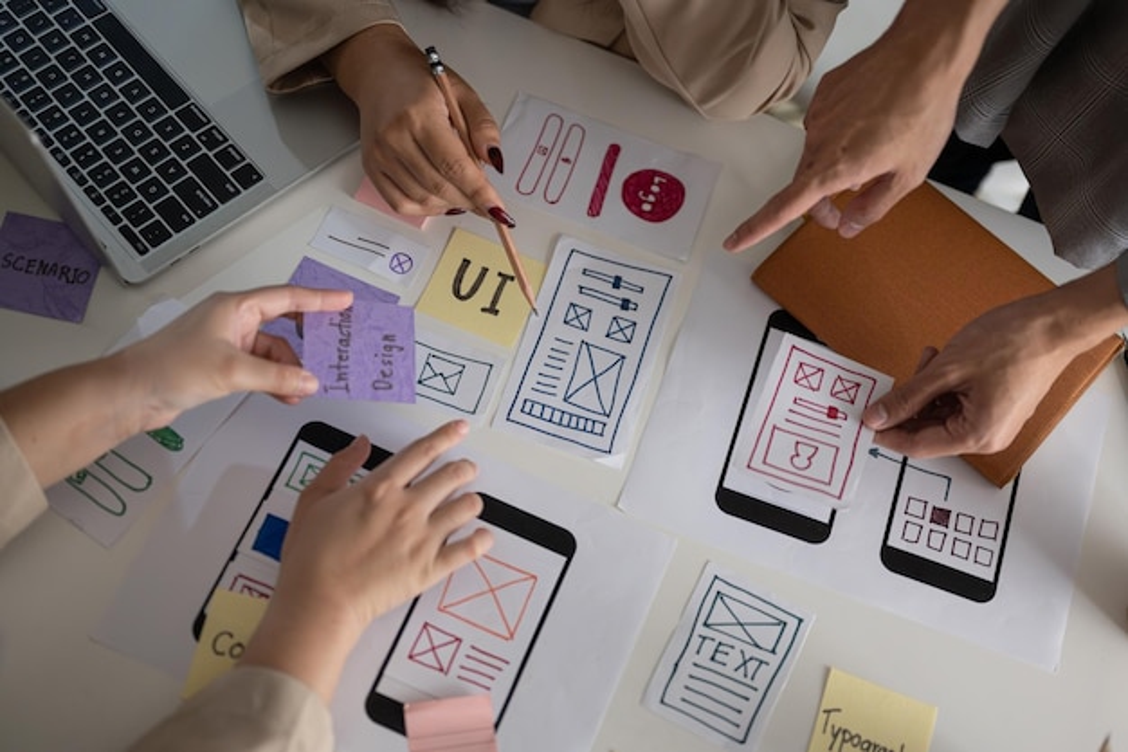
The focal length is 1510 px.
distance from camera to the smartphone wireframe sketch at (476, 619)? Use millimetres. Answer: I'd estimate 896 millimeters.
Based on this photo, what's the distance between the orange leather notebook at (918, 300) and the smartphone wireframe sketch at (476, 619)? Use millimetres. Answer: approx 356 millimeters
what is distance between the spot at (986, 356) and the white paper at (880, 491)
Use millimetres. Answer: It's about 106 millimeters.
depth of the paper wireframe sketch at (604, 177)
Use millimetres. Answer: It's 1030 millimeters away.
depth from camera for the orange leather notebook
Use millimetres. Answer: The orange leather notebook sits about 991 millimeters away.
